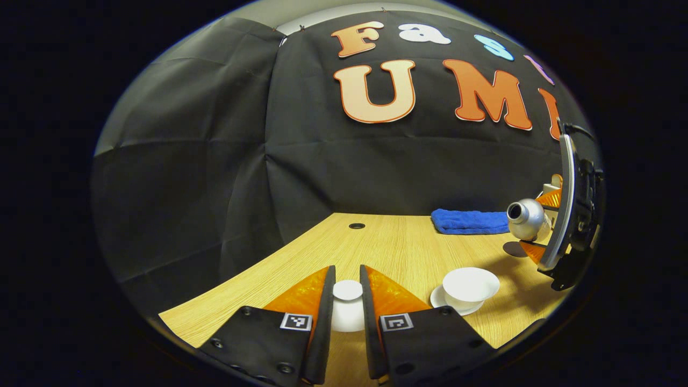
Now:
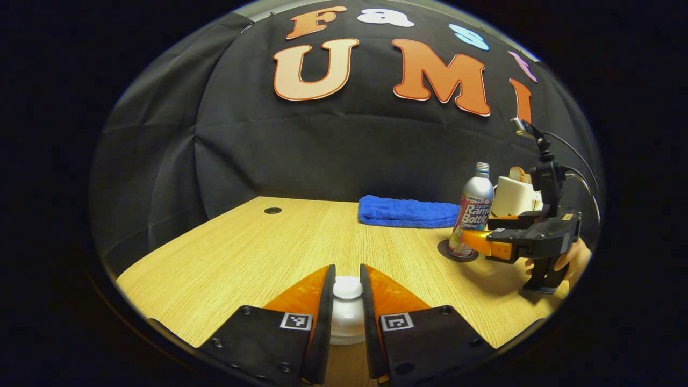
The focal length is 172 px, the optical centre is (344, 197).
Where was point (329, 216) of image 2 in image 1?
[411, 229]
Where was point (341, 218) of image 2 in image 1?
[421, 230]
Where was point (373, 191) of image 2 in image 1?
[442, 205]
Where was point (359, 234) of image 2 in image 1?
[442, 243]
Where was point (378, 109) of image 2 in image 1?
[444, 130]
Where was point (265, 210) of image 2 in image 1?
[350, 226]
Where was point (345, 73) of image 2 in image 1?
[412, 97]
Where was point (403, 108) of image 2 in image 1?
[465, 129]
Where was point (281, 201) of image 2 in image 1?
[360, 217]
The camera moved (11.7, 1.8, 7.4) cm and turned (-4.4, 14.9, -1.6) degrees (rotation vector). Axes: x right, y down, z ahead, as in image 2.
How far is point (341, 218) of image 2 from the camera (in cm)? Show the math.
Same point in image 1: (421, 230)
Lens distortion: too large to triangulate
Depth by eye ≈ 48.3 cm
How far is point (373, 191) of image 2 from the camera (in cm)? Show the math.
Same point in image 1: (442, 205)
Lens distortion: too large to triangulate
Depth by eye ≈ 58.6 cm
